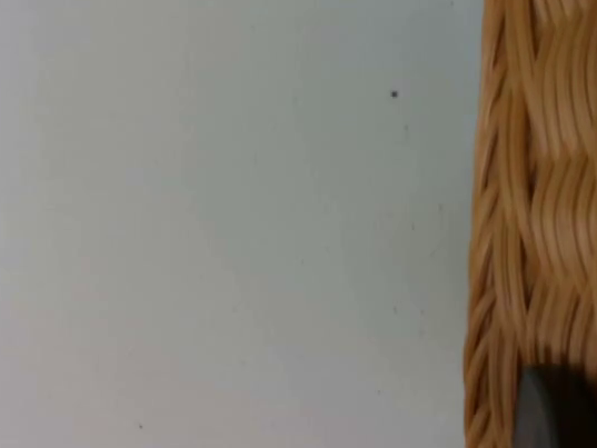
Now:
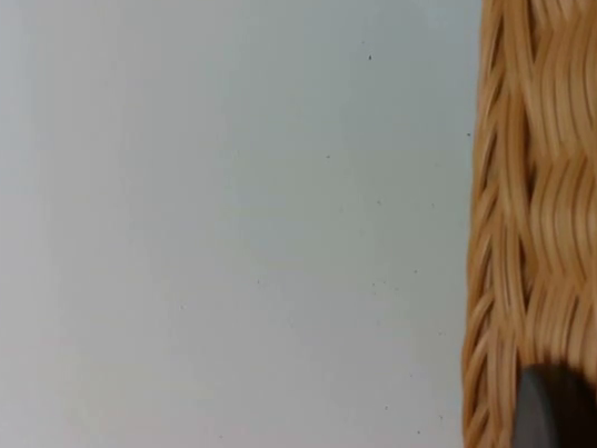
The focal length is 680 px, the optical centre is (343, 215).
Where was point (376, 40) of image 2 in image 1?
out of view
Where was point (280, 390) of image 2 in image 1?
[134, 221]
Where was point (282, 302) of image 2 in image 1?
[127, 125]
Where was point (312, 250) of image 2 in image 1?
[157, 64]
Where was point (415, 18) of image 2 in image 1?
out of view
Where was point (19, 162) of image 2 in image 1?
out of view
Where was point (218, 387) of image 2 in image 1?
[59, 222]
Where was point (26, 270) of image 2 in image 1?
out of view
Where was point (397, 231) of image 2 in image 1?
[256, 39]
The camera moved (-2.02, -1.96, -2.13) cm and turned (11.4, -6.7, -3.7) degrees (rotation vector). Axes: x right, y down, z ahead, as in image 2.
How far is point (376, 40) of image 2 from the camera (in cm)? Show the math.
Same point in image 1: out of view, so can't triangulate
Estimated depth ≈ 27.7 cm
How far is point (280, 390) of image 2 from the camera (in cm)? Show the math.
Same point in image 1: (134, 221)
Lens distortion: small
Without the rotation = (134, 221) rotated by (-11.4, 6.7, 3.7) degrees = (211, 345)
Parallax in x = 211 - 280 = -69 px
Pixels from centre = 211 - 343 = -132 px
Depth = (focal length * move right - pixels from centre * move ahead) / parallax = (680 * (-2.02) - (-132) * (-2.13)) / (-69) = (-1373.6 - 281.16) / (-69) = -1654.76 / (-69) = 24.0 cm
